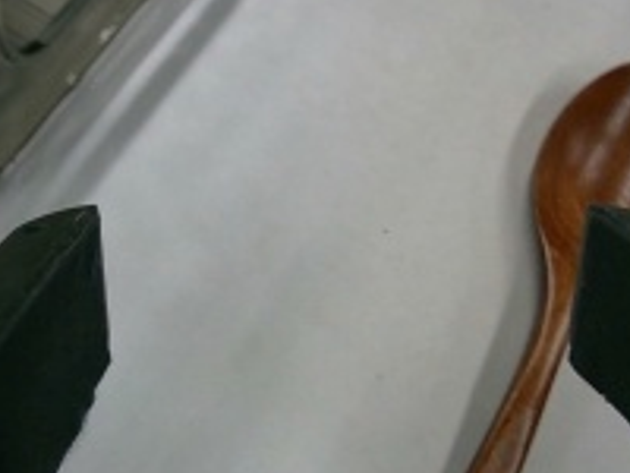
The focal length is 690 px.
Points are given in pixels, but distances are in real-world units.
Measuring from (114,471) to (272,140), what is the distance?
98 mm

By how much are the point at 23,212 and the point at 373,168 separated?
9.9cm

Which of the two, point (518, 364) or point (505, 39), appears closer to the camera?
point (518, 364)

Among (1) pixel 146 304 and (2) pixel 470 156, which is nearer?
(1) pixel 146 304

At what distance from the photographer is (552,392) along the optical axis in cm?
18.8

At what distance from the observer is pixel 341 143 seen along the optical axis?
0.200 m

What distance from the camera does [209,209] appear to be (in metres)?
0.190

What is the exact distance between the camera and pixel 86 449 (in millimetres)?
171

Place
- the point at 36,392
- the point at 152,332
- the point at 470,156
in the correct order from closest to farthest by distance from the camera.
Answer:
1. the point at 36,392
2. the point at 152,332
3. the point at 470,156

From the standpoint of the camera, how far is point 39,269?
0.079m

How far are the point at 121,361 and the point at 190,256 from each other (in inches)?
1.28

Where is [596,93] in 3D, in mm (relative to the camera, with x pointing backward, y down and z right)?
(-195, -41, 80)

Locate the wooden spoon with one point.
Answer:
(565, 294)

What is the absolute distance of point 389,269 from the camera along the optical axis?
0.192 metres

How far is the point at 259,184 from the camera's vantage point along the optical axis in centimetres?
19.4

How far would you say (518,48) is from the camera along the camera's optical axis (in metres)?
0.216

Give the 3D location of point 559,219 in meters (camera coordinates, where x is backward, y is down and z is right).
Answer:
(-0.188, -0.005, 0.066)

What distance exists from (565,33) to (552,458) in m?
0.130
